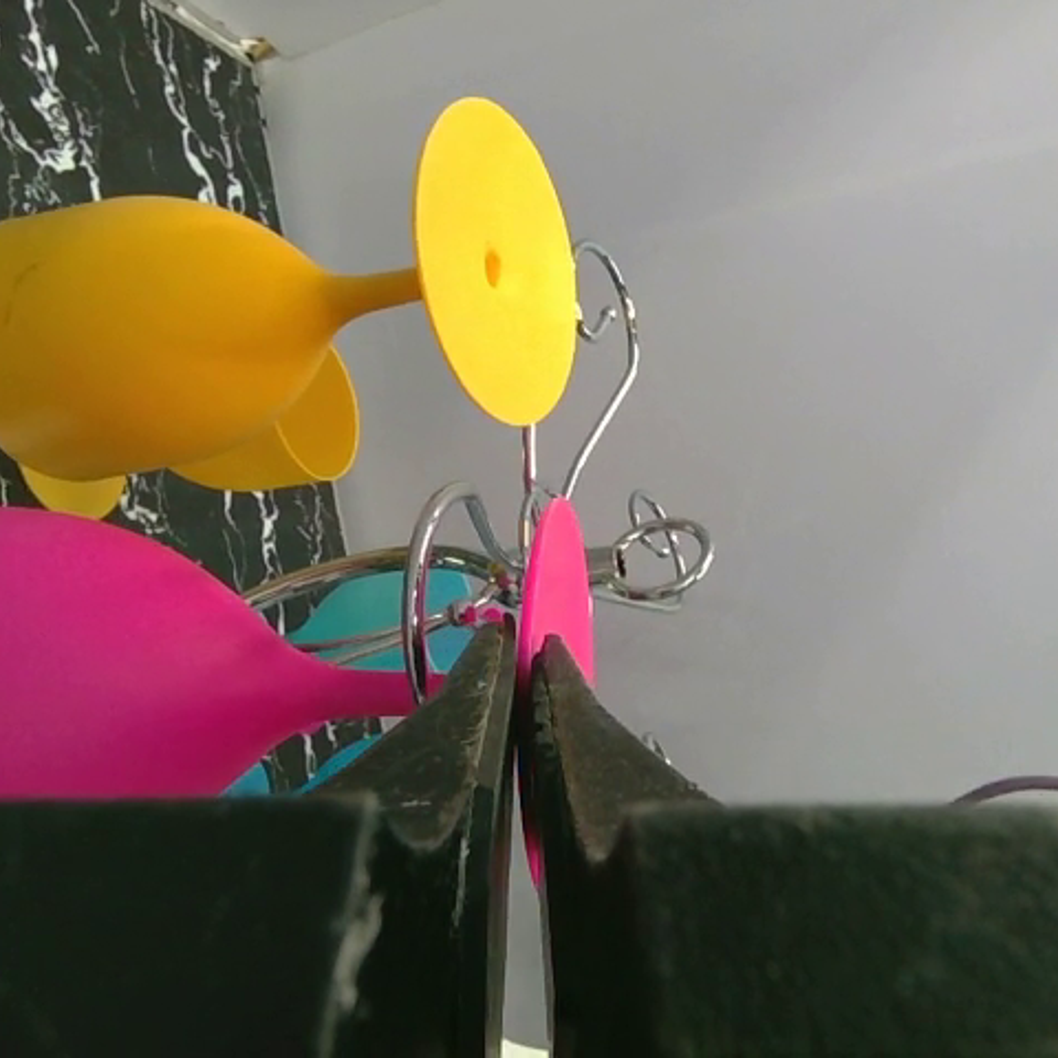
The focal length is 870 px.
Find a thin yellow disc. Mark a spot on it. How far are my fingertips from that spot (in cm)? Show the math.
Where the fingertips would meet: at (522, 645), depth ≈ 14.9 cm
Thin yellow disc: at (488, 214), depth ≈ 20.0 cm
Forward = object depth − fingertip depth = 20.0 − 14.9 = 5.1 cm
Right of the fingertips ≈ -0.9 cm
Down from the fingertips ≈ -9.3 cm
Total distance = √(forward² + right² + down²) = √(5.1² + (-0.9)² + (-9.3)²) = 10.6 cm
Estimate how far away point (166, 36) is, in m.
0.637
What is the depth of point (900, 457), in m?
0.651
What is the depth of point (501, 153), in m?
0.200
